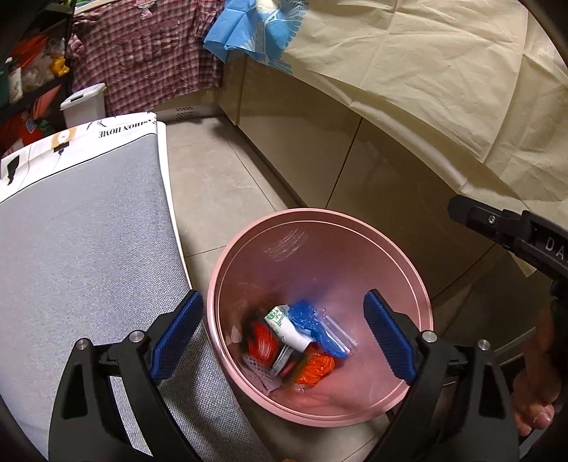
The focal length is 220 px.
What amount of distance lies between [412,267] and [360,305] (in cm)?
11.3

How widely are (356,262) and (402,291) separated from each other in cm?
8.3

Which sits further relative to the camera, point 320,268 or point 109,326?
point 320,268

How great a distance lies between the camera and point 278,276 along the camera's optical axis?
341 millimetres

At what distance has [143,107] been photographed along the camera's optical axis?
797 mm

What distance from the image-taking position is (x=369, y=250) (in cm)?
28.8

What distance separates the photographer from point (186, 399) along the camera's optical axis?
8.5 centimetres

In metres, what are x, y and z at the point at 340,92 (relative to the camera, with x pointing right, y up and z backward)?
(0.088, 0.219, -0.287)

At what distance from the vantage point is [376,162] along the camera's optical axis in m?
0.34

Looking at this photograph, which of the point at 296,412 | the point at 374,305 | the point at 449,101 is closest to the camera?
the point at 374,305

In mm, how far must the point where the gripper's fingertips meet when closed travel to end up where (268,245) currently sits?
149

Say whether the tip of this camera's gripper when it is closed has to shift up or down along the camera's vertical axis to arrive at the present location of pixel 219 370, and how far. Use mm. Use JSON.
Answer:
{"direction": "down", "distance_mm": 44}

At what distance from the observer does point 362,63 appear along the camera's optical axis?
234 mm

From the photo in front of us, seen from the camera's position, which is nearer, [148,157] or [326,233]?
[148,157]

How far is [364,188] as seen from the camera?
37.8 cm

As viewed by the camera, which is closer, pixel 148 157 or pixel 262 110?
pixel 148 157

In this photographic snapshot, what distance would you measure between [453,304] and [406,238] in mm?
142

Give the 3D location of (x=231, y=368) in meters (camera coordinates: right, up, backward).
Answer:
(-0.040, -0.103, -0.138)

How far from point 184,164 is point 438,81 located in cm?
83.3

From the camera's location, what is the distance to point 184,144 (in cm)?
86.2

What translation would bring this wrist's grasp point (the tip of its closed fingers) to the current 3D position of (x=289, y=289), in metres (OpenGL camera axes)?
(0.009, -0.068, -0.249)

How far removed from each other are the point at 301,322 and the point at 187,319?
0.28 meters

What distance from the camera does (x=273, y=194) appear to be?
732 mm

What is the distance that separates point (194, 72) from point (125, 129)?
0.80 m

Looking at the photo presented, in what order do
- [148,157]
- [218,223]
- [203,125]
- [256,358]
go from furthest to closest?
1. [203,125]
2. [218,223]
3. [256,358]
4. [148,157]

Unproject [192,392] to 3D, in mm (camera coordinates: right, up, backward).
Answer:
(-50, -88, -88)

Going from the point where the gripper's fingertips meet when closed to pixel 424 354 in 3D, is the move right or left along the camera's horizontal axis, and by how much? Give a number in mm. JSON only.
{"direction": "right", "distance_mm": 52}
